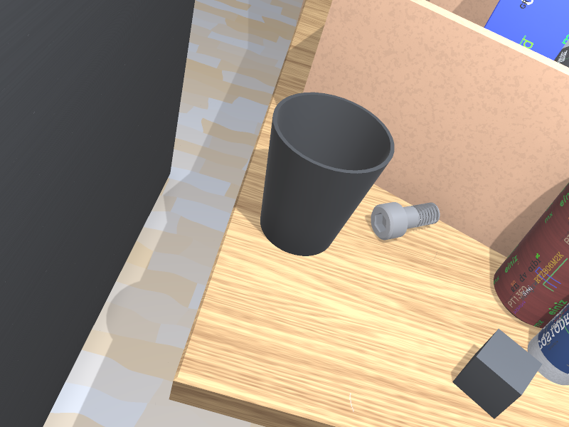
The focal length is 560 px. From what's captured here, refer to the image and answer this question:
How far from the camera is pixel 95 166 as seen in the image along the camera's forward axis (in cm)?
81.5

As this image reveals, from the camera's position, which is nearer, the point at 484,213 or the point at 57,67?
the point at 484,213

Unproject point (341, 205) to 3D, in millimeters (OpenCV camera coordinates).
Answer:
(40, -6, 403)

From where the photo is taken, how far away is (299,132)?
17.61 inches

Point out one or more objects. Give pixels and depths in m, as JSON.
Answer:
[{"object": "bolt", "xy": [401, 218], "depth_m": 0.471}, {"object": "cube", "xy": [497, 373], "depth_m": 0.373}]

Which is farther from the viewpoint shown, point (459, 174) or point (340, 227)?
point (459, 174)

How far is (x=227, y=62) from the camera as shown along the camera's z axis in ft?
6.260

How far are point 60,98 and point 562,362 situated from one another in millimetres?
545

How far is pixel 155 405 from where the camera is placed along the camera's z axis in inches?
40.61

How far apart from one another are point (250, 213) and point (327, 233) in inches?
2.94

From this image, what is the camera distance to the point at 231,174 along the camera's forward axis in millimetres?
1520

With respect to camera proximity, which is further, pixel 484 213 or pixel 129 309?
pixel 129 309

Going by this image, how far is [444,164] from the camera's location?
492 millimetres

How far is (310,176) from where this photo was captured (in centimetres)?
38.0

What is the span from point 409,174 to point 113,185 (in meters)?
0.585

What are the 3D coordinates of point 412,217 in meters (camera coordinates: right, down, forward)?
(0.110, 0.003, 0.484)

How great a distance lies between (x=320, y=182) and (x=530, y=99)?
18.1cm

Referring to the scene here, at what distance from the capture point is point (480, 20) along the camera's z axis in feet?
2.569
